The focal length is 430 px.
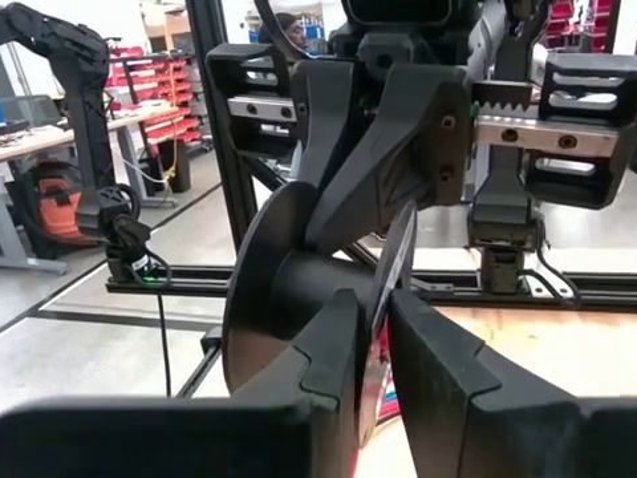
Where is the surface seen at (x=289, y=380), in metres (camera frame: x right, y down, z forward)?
(-0.004, 0.020, 0.061)

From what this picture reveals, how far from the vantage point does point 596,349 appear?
479 mm

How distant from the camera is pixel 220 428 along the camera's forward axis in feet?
0.11

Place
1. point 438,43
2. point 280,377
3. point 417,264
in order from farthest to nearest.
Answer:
point 417,264, point 438,43, point 280,377

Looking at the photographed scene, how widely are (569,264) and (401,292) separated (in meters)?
0.66

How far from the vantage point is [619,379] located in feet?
1.43

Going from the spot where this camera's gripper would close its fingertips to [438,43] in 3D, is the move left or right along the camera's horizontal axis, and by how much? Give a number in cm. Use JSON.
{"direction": "right", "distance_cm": 3.5}

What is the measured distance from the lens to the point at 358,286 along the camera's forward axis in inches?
4.70

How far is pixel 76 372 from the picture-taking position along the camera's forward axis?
177.6cm

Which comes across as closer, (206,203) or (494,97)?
(494,97)

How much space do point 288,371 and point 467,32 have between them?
0.17m

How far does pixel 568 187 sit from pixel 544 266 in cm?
46.0

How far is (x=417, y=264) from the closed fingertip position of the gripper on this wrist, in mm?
600

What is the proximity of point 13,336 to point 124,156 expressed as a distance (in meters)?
1.97

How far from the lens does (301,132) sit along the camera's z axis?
0.19 meters

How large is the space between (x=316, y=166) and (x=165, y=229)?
3.36 m

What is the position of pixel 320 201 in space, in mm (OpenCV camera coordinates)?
(1, -12, 141)

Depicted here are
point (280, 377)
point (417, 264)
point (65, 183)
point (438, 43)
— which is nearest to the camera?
point (280, 377)

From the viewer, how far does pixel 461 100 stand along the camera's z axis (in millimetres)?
148

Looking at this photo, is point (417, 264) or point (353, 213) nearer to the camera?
point (353, 213)

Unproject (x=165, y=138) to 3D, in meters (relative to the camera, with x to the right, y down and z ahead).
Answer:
(-1.364, -0.896, 3.849)

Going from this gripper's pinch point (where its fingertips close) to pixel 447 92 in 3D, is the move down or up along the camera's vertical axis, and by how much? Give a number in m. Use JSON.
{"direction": "up", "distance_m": 0.069}

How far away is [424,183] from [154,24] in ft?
16.88

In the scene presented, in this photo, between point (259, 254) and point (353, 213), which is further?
point (353, 213)

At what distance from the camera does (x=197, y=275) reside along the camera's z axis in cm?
74.2

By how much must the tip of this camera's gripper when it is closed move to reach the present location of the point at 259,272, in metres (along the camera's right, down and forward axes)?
(-0.030, -0.008, 0.011)

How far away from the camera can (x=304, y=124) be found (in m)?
0.18
